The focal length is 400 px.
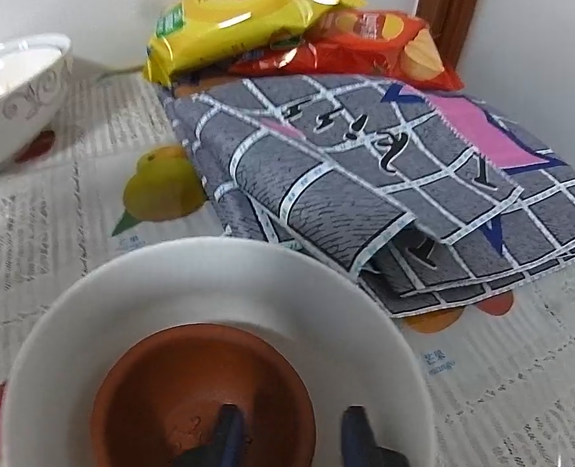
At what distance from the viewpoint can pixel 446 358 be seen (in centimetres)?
17.4

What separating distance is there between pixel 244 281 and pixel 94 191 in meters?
0.15

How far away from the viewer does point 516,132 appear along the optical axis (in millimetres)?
277

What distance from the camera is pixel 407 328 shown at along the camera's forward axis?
18.3 cm

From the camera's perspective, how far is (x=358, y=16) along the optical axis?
1.151ft

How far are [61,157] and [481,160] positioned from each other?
29.3cm

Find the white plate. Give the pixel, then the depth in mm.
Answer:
(350, 329), 124 mm

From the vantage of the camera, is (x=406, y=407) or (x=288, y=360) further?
(x=288, y=360)

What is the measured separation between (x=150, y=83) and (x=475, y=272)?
32.3cm

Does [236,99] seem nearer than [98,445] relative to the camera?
No

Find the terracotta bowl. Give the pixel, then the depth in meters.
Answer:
(194, 387), 0.124 meters

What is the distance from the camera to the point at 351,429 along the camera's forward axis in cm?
9.3

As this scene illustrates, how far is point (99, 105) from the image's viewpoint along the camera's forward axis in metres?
0.32

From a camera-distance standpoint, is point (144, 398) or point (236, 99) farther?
point (236, 99)

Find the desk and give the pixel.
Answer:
(544, 426)

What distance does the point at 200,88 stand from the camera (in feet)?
1.04

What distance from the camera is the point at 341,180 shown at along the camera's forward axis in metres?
0.16

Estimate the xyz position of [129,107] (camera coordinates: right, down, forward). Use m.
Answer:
(-0.132, -0.113, 0.313)

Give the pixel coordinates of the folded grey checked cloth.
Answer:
(382, 179)

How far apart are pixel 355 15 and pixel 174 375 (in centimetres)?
36.3

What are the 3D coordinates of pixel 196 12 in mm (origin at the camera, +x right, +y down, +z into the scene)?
(-75, -192, 298)
